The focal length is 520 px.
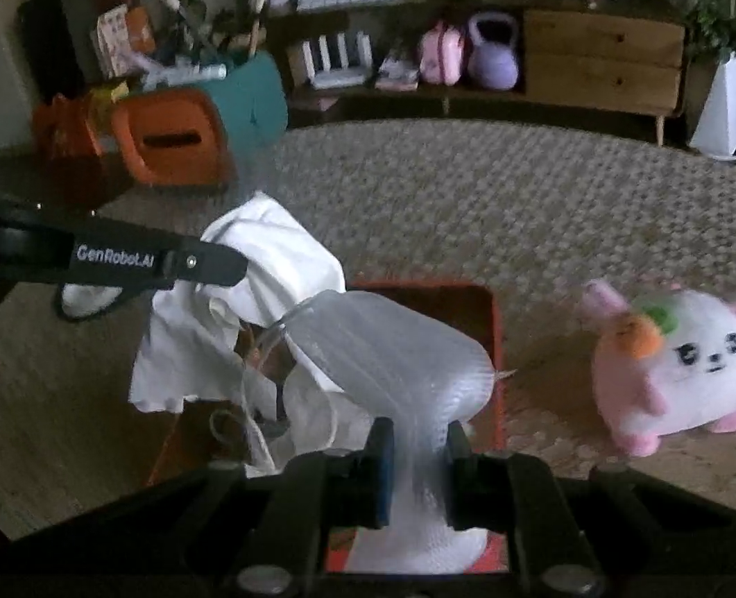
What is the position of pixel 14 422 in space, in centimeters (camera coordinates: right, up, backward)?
(-32.8, -10.9, -38.4)

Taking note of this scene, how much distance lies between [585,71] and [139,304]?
143.5 centimetres

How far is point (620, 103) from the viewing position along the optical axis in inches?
54.73

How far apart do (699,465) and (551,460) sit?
0.319ft

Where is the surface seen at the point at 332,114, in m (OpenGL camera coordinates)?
(-0.144, 0.699, -1.885)

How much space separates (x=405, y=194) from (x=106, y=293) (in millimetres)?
329

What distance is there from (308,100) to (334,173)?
1.373 metres

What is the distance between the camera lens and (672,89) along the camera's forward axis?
129.2 centimetres

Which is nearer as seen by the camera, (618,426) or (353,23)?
(618,426)

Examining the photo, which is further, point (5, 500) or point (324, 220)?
point (324, 220)

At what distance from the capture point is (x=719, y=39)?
43.23 inches

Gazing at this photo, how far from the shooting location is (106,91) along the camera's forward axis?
1993 millimetres

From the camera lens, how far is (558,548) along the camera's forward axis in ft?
0.195

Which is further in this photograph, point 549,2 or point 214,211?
point 549,2

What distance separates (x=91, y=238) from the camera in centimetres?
14.9

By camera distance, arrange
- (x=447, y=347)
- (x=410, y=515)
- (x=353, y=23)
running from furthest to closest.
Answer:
(x=353, y=23) > (x=447, y=347) > (x=410, y=515)

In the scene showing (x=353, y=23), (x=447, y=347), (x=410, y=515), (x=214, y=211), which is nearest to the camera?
(x=410, y=515)

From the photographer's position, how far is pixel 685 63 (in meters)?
1.220

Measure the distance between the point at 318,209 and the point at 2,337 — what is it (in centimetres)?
39.7

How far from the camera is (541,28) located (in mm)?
1331

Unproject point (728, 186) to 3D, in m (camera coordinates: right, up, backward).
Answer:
(0.402, 0.131, -0.471)

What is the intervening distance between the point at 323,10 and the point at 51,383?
5.437 feet

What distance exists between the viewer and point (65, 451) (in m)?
0.352
